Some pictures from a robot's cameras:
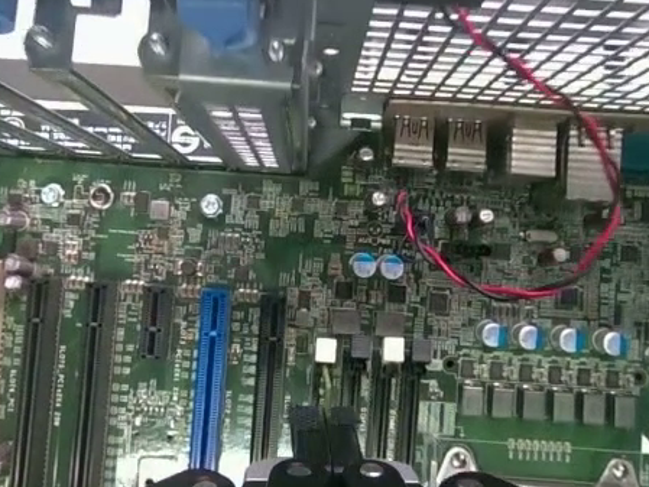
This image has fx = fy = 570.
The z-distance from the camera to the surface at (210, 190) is 204 millimetres.
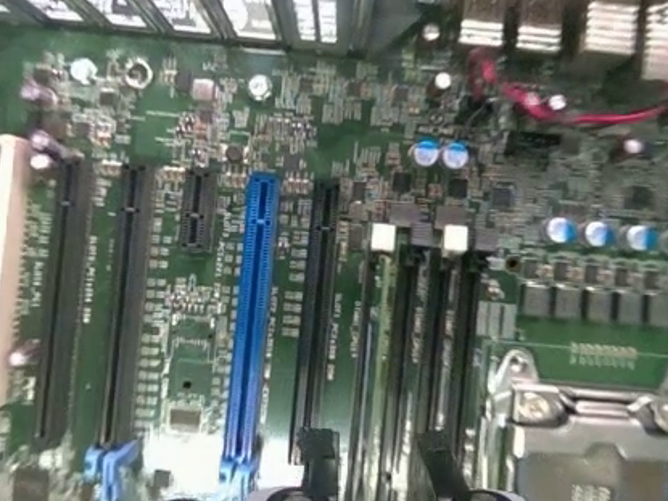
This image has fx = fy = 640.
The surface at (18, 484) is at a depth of 211 millimetres.
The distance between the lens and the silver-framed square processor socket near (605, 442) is 203 millimetres.
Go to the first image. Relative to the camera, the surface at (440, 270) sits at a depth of 206 millimetres.
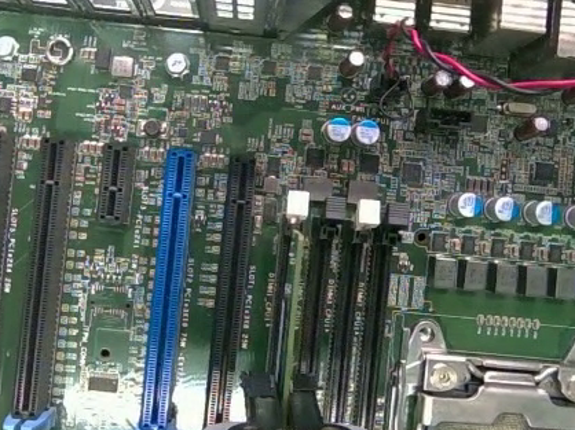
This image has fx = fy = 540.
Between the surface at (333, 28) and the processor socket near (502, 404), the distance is 137 millimetres.
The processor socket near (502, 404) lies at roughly 184 millimetres from the camera.
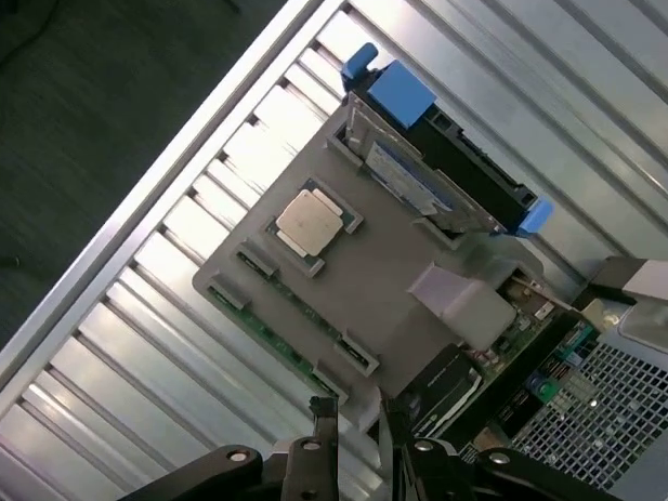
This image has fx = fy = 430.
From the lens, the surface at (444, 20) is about 352 millimetres away.
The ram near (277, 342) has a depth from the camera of 344 millimetres.
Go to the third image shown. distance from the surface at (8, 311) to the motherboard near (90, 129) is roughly 66 millimetres
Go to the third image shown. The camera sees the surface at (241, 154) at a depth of 180 millimetres.
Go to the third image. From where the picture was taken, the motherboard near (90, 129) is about 178 millimetres away.
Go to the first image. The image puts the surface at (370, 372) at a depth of 202 millimetres.
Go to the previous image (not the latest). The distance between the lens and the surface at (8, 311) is 176 millimetres.
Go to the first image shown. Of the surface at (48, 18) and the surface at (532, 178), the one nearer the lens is the surface at (48, 18).
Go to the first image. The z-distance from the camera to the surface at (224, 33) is 87 millimetres.
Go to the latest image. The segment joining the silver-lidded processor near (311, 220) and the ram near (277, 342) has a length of 102 millimetres.
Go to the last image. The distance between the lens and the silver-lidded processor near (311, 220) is 336 millimetres.
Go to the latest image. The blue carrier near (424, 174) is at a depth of 220 millimetres.
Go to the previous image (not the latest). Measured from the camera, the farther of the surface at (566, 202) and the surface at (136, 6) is the surface at (566, 202).
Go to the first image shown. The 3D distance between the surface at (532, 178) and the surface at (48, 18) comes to 147 millimetres.
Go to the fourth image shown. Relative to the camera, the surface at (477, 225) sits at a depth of 227 millimetres.
